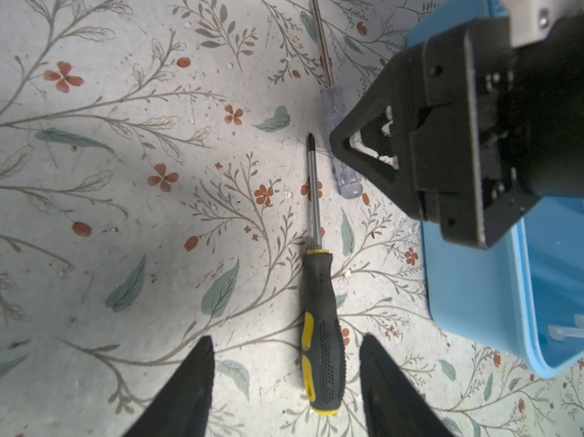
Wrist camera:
Sideways adjustment for the black-and-yellow screwdriver? Answer in cm. Format: JSON Count left as positive.
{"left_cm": -2.1}
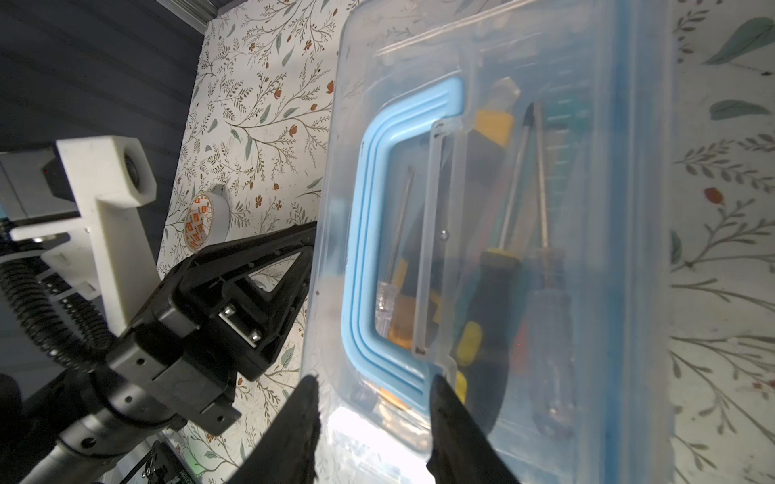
Sideways adjustment for the blue handle? Answer in cm. Format: JSON Use signs: + is left.
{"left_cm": -2.1}
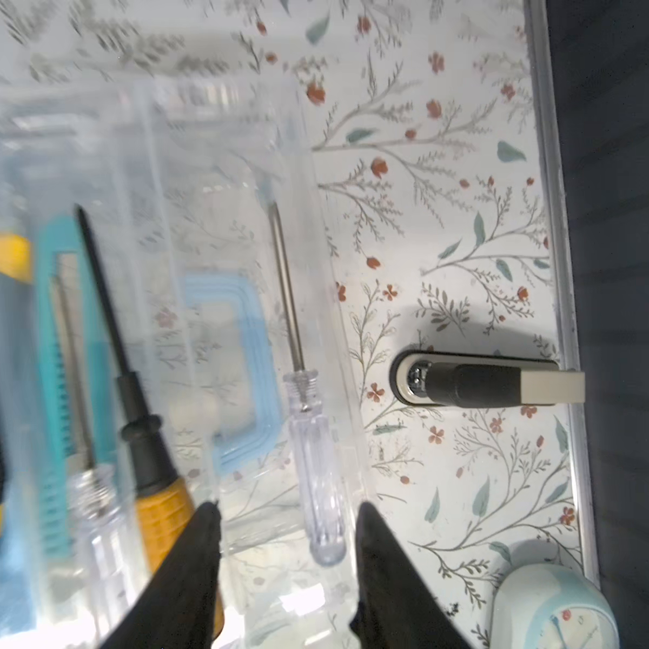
Sideways adjustment for the screwdriver located at x=164, y=505? Answer in cm. Format: JSON Positive means left.
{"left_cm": 4.4}
